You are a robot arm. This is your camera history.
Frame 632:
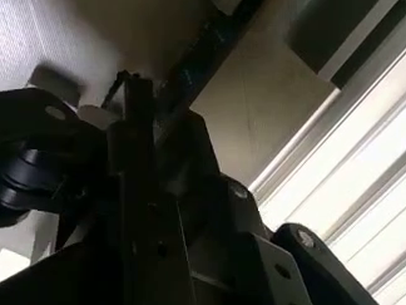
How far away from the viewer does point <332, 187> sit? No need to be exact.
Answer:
21 cm
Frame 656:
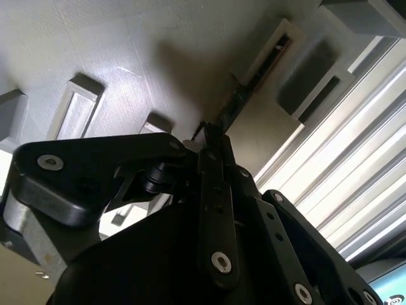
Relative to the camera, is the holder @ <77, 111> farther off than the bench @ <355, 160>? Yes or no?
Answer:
no
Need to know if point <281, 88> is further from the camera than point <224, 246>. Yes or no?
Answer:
yes
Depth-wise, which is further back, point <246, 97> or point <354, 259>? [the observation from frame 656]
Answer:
point <354, 259>
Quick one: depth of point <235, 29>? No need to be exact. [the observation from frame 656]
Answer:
14 cm
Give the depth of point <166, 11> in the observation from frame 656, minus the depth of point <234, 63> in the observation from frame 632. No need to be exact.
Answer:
-3 cm
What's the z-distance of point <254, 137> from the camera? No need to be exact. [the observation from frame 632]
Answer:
18 cm
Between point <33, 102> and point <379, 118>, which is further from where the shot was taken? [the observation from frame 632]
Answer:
point <379, 118>
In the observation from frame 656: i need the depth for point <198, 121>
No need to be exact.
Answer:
16 cm
